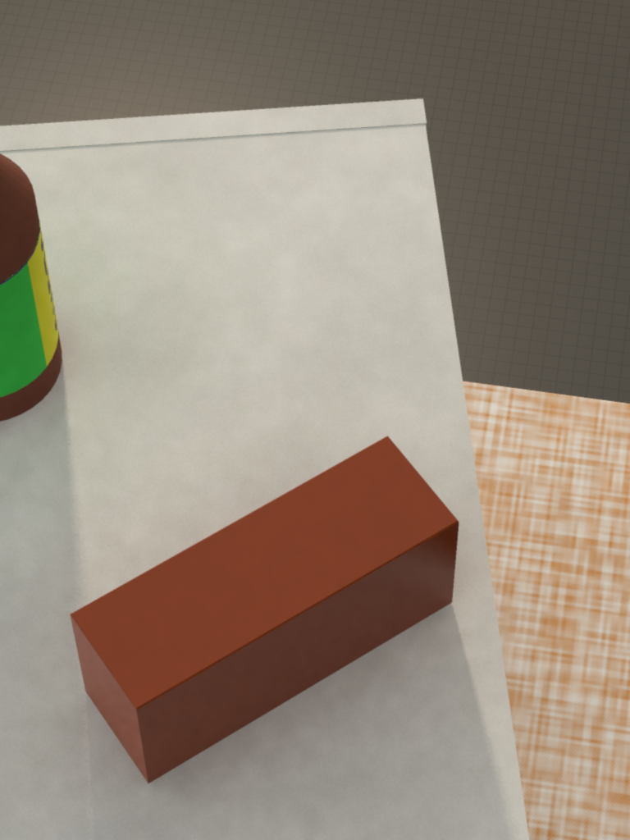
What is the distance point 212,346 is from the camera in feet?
2.734

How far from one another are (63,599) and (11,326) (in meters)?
0.097

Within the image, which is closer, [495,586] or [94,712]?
[94,712]

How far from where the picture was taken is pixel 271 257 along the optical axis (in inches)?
33.76

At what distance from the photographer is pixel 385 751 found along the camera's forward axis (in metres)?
0.737

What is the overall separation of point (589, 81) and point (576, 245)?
216 mm

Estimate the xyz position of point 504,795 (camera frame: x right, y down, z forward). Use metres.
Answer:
(0.063, 0.124, 0.728)

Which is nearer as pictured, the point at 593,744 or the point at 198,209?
the point at 198,209

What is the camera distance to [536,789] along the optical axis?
1.113 metres

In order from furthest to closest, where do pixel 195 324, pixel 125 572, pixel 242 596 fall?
pixel 195 324 > pixel 125 572 > pixel 242 596

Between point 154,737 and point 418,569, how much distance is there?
0.341 feet

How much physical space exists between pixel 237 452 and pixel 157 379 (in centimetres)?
4.5

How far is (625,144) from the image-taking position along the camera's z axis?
2.197 m

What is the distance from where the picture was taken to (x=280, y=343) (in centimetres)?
83.4

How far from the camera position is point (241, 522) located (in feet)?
2.379

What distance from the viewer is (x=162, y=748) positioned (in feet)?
2.355

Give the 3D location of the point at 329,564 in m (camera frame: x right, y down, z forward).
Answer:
(0.005, 0.047, 0.716)

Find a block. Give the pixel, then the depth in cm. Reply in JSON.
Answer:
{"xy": [267, 607], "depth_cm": 70.7}
